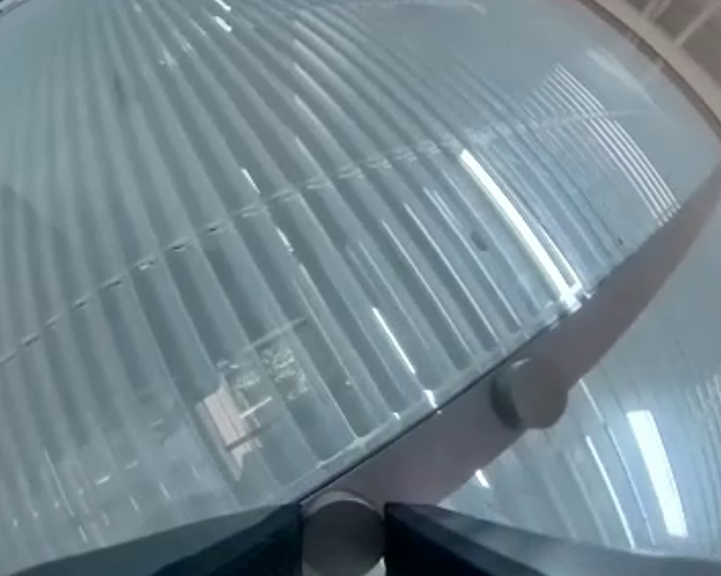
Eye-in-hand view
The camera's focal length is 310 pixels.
<question>In this image, is the spot at (446, 468) over 47 millimetres away from the camera? Write 1 for yes and 0 for no.</question>
<answer>1</answer>
<question>Which of these two is further from the camera: the spot at (344, 550), the spot at (56, 364)?</question>
<answer>The spot at (56, 364) is more distant.</answer>
<question>Depth to the spot at (333, 562), please. I need it in millimeters.</question>
<answer>Depth: 78 millimetres.</answer>
<question>Can you tell if the small round knob at (344, 536) is more than 200 millimetres away from the camera? Write 1 for yes and 0 for no.</question>
<answer>0</answer>
<question>Find the depth of the spot at (507, 513). I need it in millimeters.</question>
<answer>139 millimetres, roughly.</answer>
<question>How much farther from the viewer is the spot at (605, 521) than the spot at (364, 546)? I need it in millimeters.</question>
<answer>My estimate is 60 millimetres.</answer>
<question>Using depth, how far is the spot at (507, 513) from the small round knob at (344, 536)? I need it in millimeters.</question>
<answer>Estimated: 117 millimetres.</answer>
